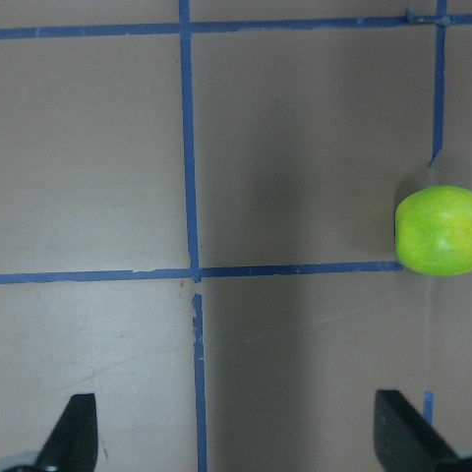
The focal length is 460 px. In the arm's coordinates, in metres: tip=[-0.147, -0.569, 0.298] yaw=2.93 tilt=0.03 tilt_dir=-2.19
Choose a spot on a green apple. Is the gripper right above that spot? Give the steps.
Green apple: pixel (441, 220)
Going straight down, the gripper lands at: (208, 269)
Gap right in the image: about 0.198 m
Gap up in the image: about 0.049 m
Image right, in the arm's axes = (cos(yaw), sin(yaw)) = (cos(2.93), sin(2.93)) = (-0.978, 0.210)
Image up, in the arm's axes = (-sin(yaw), cos(yaw)) = (-0.210, -0.978)
Move = gap right * image right + gap up * image up = 0.198 * (-0.978, 0.210) + 0.049 * (-0.210, -0.978) = (-0.204, -0.006) m
Target = tip + move = (-0.147, -0.569) + (-0.204, -0.006) = (-0.351, -0.575) m
Length of the move = sqrt((-0.204)^2 + (-0.006)^2) = 0.204 m
Lined up (within 0.02 m)? 0.204 >= 0.02, so no
